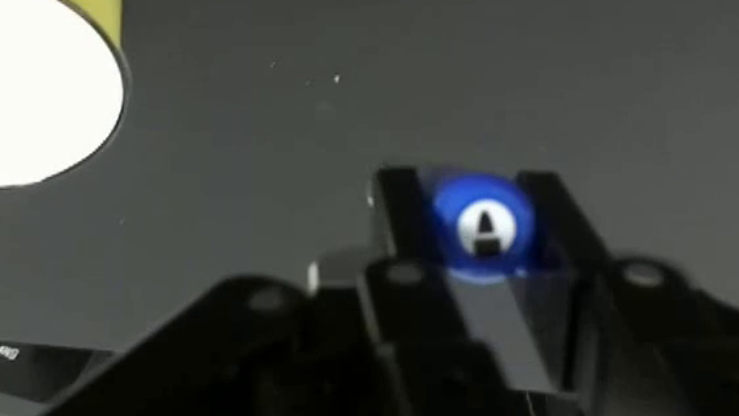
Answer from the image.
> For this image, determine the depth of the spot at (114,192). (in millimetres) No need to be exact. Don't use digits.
four hundred sixty-five millimetres
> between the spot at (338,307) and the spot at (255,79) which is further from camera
the spot at (255,79)
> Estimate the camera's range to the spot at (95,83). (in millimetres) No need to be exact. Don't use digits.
two hundred seventy-five millimetres
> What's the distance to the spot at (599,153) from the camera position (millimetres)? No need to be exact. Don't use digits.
four hundred ninety-five millimetres
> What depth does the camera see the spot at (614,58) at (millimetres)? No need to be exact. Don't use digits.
four hundred thirty-eight millimetres
